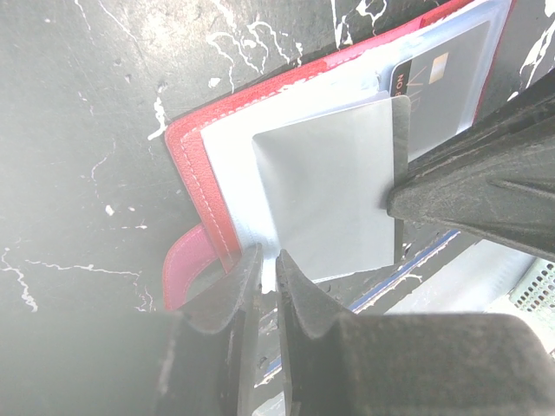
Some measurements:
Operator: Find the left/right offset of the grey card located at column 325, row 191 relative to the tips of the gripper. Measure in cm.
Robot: Right 2.3 cm.
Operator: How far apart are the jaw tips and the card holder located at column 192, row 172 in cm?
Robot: 5.5 cm.
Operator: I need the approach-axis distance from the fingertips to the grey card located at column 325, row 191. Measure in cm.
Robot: 1.0 cm.
